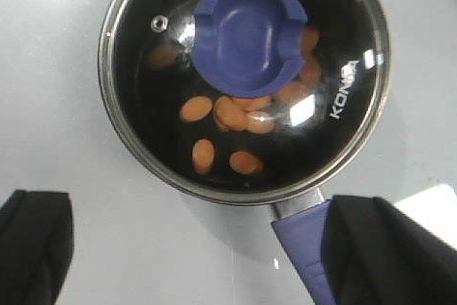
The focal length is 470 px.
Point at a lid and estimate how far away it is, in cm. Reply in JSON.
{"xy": [243, 45], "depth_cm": 23.8}
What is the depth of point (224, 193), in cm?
27.8
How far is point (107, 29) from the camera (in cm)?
28.8
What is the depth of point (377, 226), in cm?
9.7
